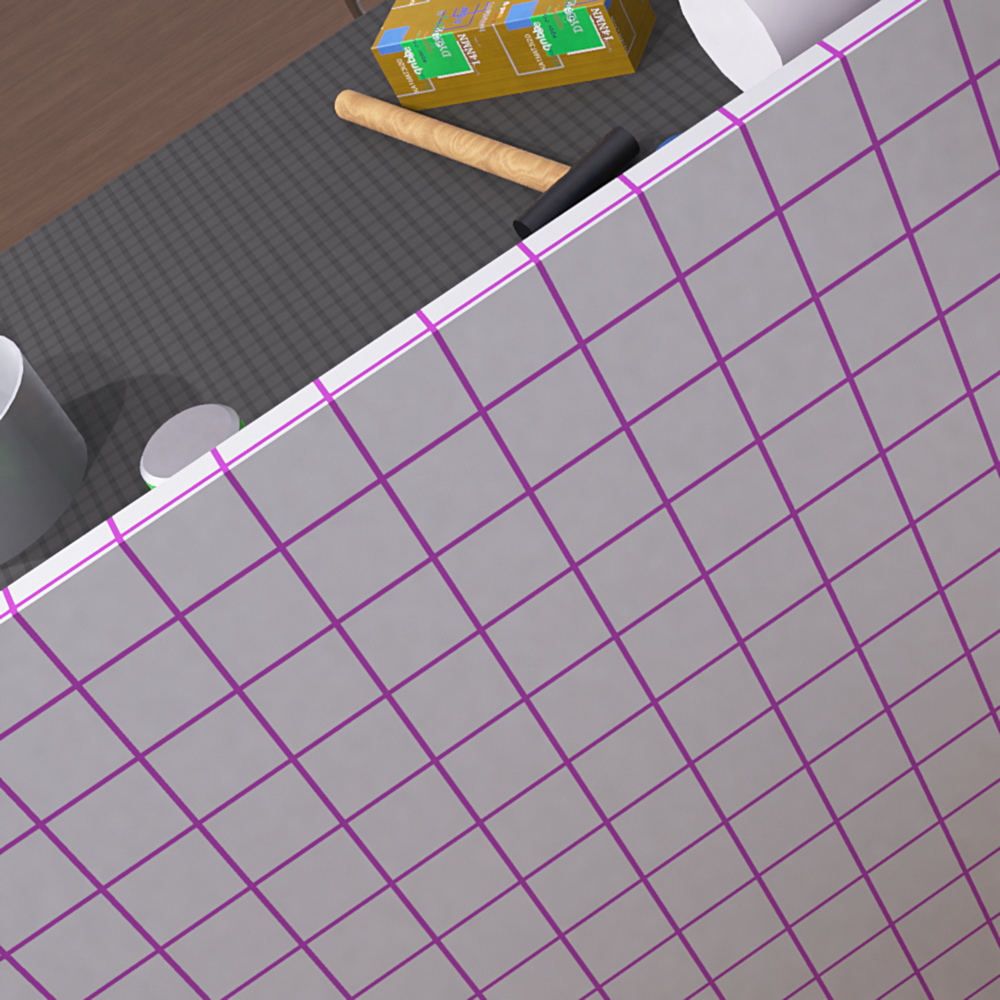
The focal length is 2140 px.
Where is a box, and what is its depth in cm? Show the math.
Location: (506, 46)
Edge pixels: (375, 56), (641, 56)
Size in pixels = 641 - 375 = 266 px
Actual size: about 22.2 cm
Distance = focal length * actual size / size in pixels = 2140 * 22.2 / 266 = 178.6 cm
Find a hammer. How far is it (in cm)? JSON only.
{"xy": [501, 156], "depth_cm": 163.7}
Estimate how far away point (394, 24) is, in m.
1.76
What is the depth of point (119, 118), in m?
3.92
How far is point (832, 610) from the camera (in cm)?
110.5
